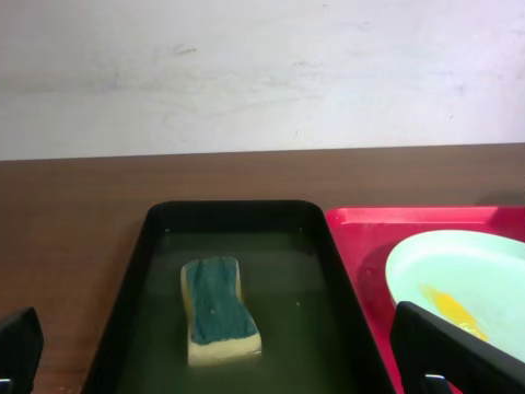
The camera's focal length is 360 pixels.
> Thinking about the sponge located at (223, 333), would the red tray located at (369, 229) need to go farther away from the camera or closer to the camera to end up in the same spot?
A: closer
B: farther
A: closer
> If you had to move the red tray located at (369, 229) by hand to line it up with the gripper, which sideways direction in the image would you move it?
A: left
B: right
A: left
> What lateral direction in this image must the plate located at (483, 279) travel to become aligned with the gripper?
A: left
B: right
A: left
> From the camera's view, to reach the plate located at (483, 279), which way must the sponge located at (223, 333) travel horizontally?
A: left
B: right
B: right
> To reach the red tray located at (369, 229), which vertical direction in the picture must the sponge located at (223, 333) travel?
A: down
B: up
B: up
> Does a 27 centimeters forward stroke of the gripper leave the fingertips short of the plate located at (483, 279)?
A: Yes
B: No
B: No
